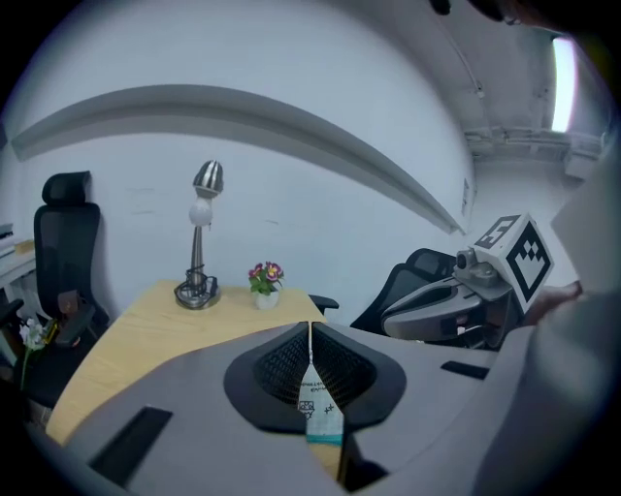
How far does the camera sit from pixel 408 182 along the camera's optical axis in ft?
3.09

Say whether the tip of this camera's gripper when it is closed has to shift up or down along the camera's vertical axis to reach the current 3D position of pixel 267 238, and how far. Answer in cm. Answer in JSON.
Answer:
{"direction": "up", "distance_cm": 10.5}

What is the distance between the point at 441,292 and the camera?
13.8cm

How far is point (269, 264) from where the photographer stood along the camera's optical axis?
0.43 metres

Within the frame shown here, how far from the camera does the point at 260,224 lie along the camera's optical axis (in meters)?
0.69

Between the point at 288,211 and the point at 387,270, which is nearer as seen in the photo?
the point at 288,211

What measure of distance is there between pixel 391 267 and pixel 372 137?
3.408 feet

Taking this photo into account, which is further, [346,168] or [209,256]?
[346,168]

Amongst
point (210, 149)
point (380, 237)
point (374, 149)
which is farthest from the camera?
point (380, 237)

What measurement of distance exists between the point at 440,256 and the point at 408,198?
0.69 meters

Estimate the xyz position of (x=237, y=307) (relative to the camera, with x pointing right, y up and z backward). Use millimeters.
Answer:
(-226, -185, -418)

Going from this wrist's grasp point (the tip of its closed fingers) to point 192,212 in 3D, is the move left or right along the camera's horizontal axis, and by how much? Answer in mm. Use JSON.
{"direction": "left", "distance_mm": 232}

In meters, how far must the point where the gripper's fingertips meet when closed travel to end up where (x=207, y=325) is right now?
0.36

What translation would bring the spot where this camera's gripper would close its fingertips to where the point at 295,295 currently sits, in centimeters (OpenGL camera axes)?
(-6.3, -13.9, -47.3)

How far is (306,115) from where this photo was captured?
51.0 centimetres

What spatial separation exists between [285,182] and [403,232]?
1079 mm

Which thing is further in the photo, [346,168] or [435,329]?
[346,168]

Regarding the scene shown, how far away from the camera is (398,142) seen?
723mm

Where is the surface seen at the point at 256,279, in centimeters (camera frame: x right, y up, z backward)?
(-15.2, -8.9, -40.8)

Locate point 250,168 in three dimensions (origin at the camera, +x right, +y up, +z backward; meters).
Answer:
(-0.270, 0.377, -0.604)

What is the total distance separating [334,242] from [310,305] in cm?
46.1

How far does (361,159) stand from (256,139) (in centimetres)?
62.9

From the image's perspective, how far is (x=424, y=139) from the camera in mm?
835

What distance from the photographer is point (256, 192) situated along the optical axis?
64.5 cm

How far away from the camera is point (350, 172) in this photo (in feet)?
2.68

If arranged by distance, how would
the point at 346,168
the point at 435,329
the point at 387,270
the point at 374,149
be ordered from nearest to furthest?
the point at 435,329 → the point at 374,149 → the point at 346,168 → the point at 387,270

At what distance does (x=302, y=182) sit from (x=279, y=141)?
0.23 m
